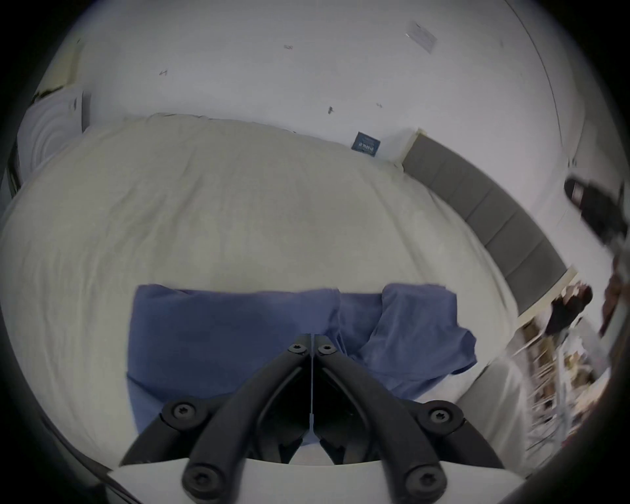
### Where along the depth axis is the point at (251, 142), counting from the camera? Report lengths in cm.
around 51.9 cm

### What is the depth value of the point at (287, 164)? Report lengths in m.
around 0.467 m

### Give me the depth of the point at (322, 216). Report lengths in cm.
around 35.4 cm

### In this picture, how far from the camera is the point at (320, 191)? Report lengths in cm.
around 41.9 cm

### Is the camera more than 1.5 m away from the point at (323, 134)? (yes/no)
no

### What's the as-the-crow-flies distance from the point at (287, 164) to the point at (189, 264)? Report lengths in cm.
around 38.4 cm

